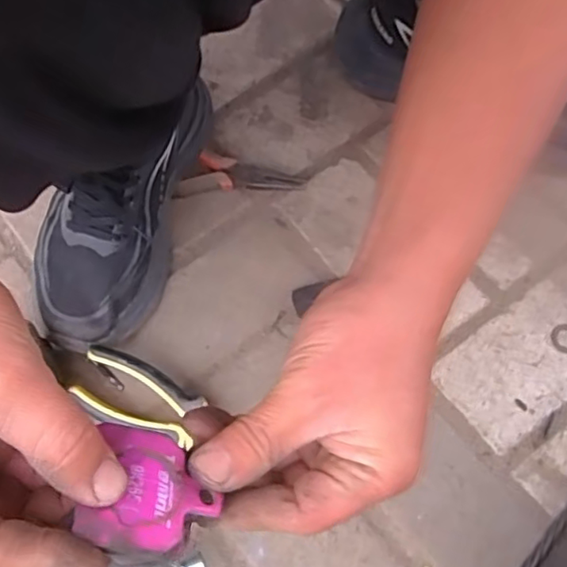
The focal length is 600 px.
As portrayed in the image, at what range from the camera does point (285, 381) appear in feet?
0.755

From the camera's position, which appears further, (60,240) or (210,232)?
(210,232)

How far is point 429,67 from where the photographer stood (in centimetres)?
27.7

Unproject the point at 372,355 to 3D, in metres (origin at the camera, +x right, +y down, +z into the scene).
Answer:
(0.033, 0.028, 0.229)

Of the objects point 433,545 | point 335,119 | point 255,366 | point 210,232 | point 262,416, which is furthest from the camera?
point 335,119

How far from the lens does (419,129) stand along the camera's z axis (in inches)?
10.55

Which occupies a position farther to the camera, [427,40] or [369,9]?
[369,9]

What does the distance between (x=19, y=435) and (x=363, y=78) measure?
19.66 inches

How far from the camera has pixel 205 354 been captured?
487mm

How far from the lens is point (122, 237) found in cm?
45.9

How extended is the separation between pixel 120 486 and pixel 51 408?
3.9cm

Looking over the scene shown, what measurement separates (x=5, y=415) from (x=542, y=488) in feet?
1.356

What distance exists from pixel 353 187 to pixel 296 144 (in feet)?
0.226

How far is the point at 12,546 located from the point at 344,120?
503 millimetres

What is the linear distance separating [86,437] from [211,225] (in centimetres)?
36.8

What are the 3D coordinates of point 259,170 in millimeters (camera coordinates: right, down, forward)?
(-24, -99, 565)

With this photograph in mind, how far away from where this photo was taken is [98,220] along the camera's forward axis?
1.491ft

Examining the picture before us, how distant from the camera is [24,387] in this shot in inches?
6.88

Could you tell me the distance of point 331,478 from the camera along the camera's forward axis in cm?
22.3

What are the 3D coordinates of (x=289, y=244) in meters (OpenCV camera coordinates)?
(0.003, -0.032, 0.538)

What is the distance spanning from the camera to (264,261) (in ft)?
1.742

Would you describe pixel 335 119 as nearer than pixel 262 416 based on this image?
No

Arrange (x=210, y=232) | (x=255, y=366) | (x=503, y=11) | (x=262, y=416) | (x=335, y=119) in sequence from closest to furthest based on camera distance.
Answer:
(x=262, y=416)
(x=503, y=11)
(x=255, y=366)
(x=210, y=232)
(x=335, y=119)
